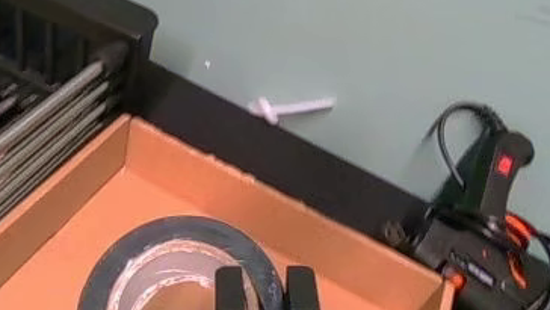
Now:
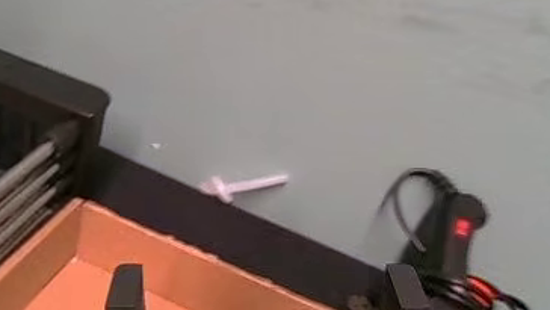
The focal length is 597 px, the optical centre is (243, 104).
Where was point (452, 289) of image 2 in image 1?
[487, 226]
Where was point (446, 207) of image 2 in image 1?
[492, 144]
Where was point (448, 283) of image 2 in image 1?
[484, 219]
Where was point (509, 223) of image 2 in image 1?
out of view
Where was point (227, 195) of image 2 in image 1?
[273, 117]
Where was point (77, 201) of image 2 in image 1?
[125, 117]
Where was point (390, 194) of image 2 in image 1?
[436, 125]
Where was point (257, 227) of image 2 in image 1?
[301, 150]
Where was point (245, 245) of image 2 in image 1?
[287, 167]
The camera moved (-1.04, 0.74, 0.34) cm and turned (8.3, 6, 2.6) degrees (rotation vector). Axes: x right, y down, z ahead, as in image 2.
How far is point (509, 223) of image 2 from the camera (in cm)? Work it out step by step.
Same point in image 1: out of view, so can't triangulate
Depth by eye ≈ 36.5 cm
